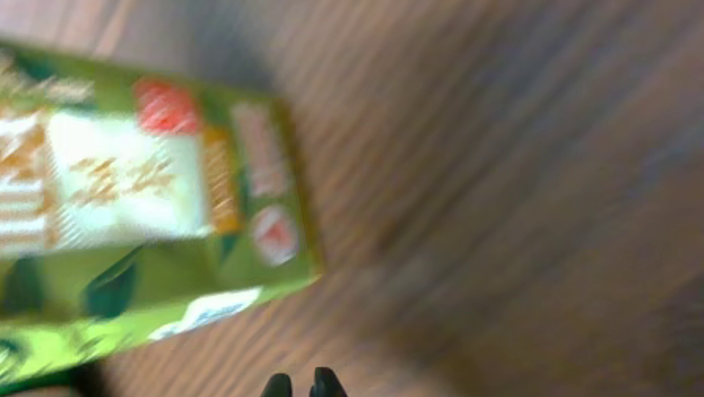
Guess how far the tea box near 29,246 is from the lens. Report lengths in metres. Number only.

0.082

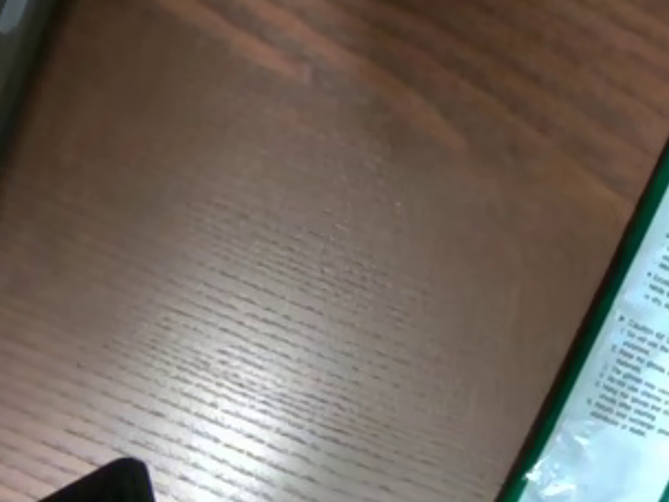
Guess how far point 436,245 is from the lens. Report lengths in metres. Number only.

0.253

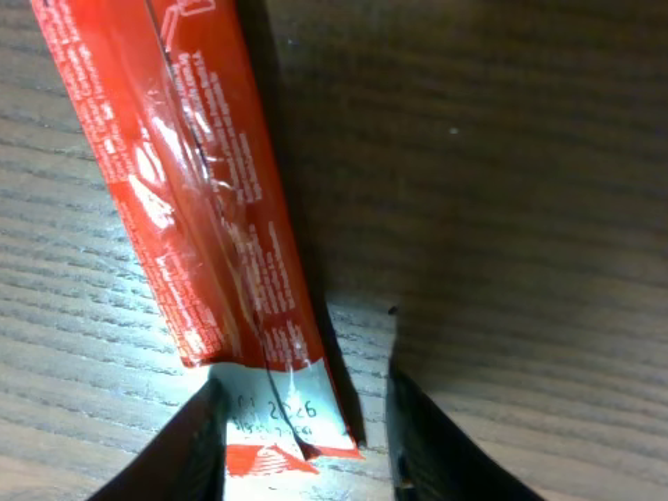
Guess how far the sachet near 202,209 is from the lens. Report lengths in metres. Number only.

0.076

